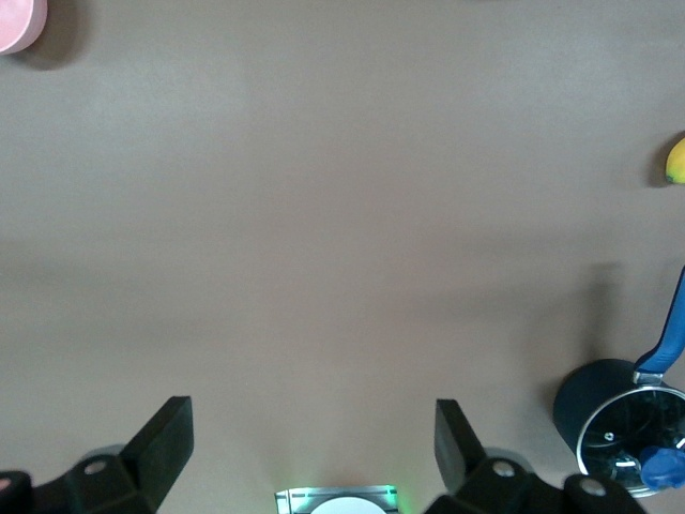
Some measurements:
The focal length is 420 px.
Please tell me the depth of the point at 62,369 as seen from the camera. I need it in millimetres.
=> 612 mm
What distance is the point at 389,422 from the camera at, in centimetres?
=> 63.6 cm
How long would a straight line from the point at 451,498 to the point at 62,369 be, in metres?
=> 0.696 m
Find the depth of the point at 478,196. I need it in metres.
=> 0.541 m
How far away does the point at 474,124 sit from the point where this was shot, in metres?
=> 0.517 m
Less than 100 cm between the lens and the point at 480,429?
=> yes
